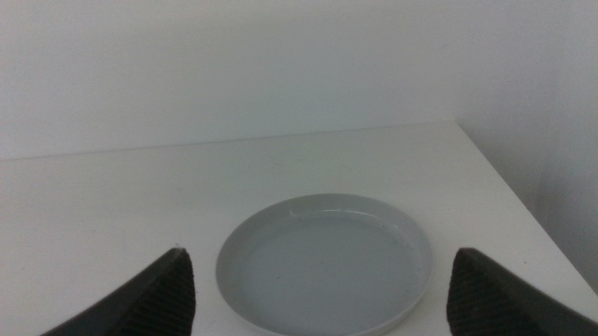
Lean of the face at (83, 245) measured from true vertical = 90°
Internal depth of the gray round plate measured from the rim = 1.5 cm
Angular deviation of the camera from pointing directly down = 62°
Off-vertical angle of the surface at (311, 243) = 88°
